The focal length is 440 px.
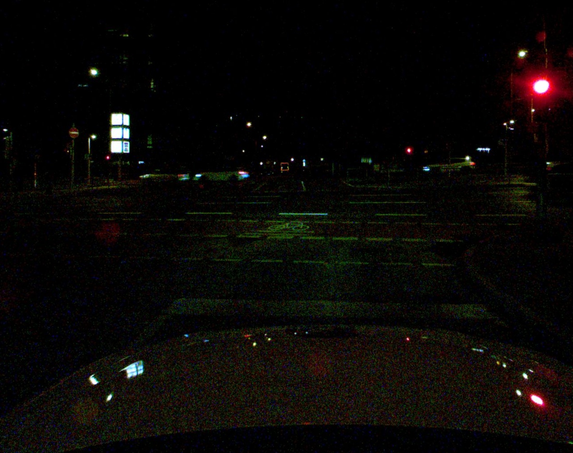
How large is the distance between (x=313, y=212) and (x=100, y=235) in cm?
634

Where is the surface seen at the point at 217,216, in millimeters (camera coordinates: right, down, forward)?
(-2013, -296, 12970)

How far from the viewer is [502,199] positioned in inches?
649

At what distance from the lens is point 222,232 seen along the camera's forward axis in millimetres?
10019

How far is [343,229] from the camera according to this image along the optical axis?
34.0 ft

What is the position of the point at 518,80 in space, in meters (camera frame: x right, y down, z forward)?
(25.87, -15.84, 45.32)

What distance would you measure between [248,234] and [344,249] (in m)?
2.51

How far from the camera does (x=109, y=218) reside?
12983mm

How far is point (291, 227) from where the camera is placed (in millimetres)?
10590

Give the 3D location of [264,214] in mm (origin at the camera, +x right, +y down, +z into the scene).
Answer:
(-673, -369, 13425)

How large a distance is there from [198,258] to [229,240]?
6.15 ft

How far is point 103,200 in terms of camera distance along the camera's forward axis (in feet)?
70.3

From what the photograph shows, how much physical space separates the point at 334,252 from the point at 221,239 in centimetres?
260

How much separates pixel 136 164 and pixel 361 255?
174ft

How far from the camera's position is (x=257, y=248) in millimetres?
8114

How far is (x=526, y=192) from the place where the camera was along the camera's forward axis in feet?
60.3

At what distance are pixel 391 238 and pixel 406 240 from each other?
1.22ft

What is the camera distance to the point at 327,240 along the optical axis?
29.2 ft
